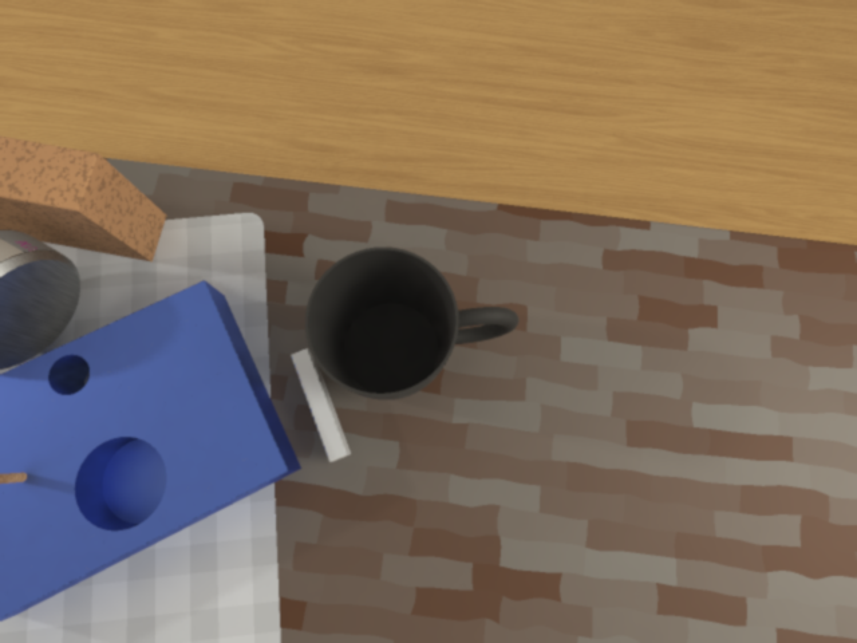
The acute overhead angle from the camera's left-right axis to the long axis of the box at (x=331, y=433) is 68°.
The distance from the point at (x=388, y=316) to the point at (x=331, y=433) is 0.089 m.
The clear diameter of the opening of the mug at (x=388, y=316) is 0.078 m.
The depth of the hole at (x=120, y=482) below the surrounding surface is 0.029 m.
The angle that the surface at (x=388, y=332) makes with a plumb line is 90°.
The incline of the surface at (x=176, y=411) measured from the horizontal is 0°.
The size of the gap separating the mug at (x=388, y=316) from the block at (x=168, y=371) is 0.050 m.
